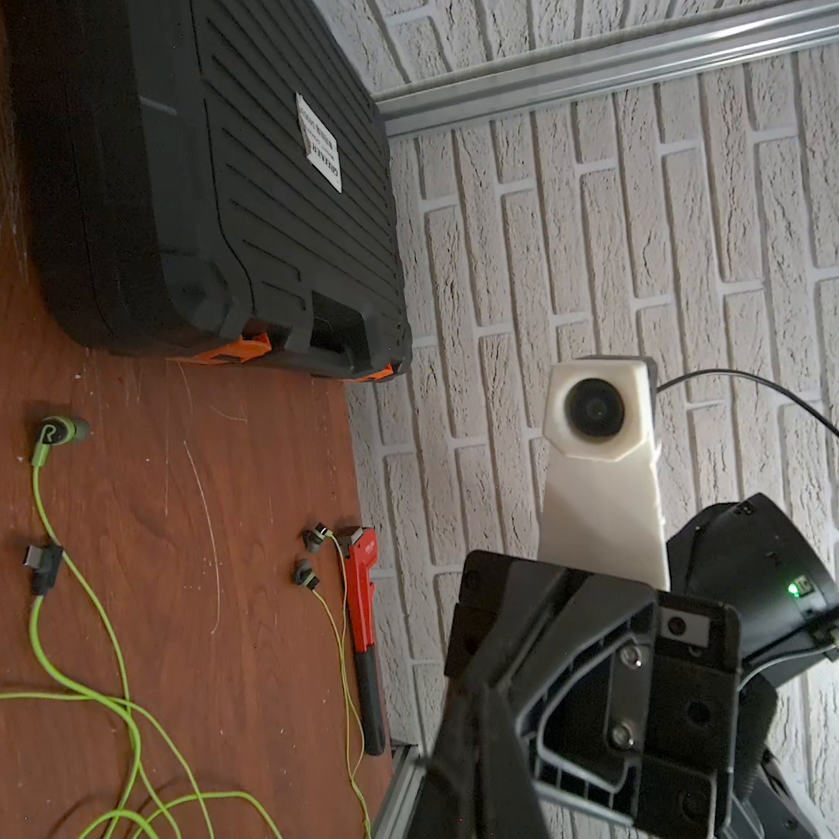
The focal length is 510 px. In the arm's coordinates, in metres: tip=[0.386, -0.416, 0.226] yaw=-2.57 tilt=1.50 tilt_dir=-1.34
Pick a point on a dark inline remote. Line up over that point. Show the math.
Dark inline remote: pixel (44, 565)
Spot straight below the gripper: left of the image
Gap right in the image ≈ 0.056 m
Gap up in the image ≈ 0.081 m
Image right, in the arm's axes = (cos(yaw), sin(yaw)) = (cos(-2.57), sin(-2.57)) = (-0.841, -0.541)
Image up, in the arm's axes = (-sin(yaw), cos(yaw)) = (0.541, -0.841)
Move = gap right × image right + gap up × image up = 0.056 × (-0.841, -0.541) + 0.081 × (0.541, -0.841) = (-0.003, -0.098) m
New position = tip + move = (0.386, -0.416) + (-0.003, -0.098) = (0.383, -0.514) m
Distance to move = √((-0.003)² + (-0.098)²) = 0.098 m
Already lined up (within 0.02 m)? 0.098 ≥ 0.02, so no
